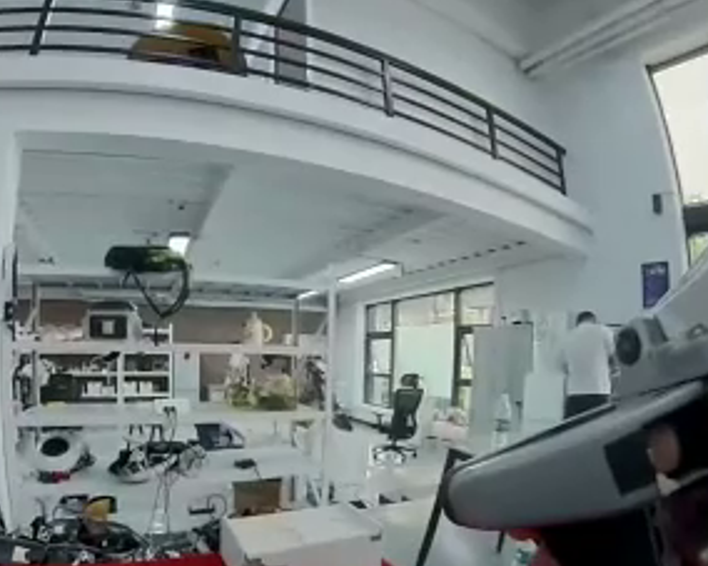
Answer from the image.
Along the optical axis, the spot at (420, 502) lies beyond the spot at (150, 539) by 1.37m.
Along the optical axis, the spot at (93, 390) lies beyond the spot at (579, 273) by 1.12m.
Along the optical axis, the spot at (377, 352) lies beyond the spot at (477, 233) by 1.46m.
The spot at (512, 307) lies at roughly 5.03m from the camera.
